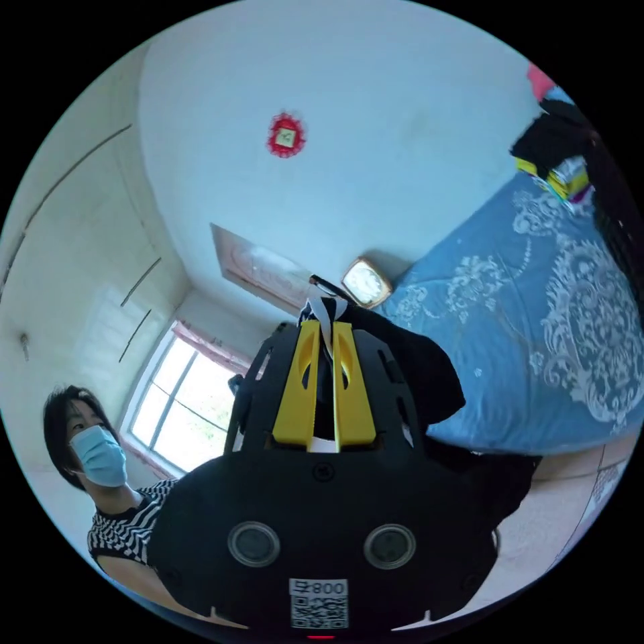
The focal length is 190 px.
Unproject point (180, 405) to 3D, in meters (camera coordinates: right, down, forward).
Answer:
(-2.562, 1.397, 2.589)

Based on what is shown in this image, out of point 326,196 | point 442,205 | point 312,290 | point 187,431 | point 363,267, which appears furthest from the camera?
point 187,431

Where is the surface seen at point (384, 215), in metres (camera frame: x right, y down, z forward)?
(0.317, -0.584, 0.859)

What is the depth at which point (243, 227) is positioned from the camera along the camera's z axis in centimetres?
132.2

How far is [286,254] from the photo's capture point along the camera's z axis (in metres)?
1.445

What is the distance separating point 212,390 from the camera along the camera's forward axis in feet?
9.302

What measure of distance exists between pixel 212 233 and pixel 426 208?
6.000ft

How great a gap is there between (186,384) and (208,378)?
18.77 inches

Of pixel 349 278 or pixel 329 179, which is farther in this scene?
pixel 349 278

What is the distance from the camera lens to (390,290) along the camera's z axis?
1.122 m

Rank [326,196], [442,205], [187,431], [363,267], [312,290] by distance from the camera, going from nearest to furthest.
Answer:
[442,205]
[326,196]
[363,267]
[312,290]
[187,431]

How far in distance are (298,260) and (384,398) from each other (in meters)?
1.501

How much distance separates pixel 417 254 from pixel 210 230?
5.890ft

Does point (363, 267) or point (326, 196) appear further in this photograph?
point (363, 267)

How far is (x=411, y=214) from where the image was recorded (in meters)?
0.781

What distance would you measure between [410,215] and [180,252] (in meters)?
2.863

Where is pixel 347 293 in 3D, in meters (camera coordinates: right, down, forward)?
(0.184, -0.257, 1.418)

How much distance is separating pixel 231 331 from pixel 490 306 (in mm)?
3279

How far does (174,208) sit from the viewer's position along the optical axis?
52.65 inches

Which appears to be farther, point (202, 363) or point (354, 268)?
point (202, 363)

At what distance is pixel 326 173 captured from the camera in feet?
2.515

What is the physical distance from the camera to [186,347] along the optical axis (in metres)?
2.933

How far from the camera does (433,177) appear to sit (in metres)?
0.580
